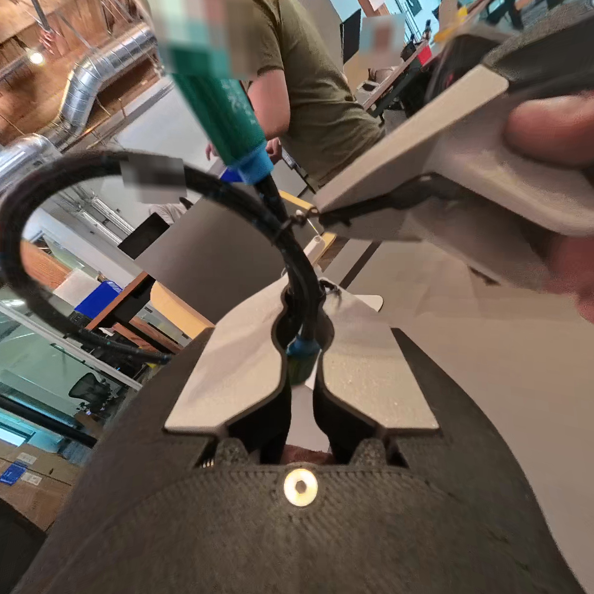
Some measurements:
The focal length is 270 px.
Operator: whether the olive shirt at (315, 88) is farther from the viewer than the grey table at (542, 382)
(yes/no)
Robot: yes
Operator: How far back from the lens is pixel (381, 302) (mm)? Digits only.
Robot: 517
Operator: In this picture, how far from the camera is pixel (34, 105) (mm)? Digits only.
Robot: 3107
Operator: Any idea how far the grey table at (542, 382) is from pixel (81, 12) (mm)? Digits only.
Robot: 4830
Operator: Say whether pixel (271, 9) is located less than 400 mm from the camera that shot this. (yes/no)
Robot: no
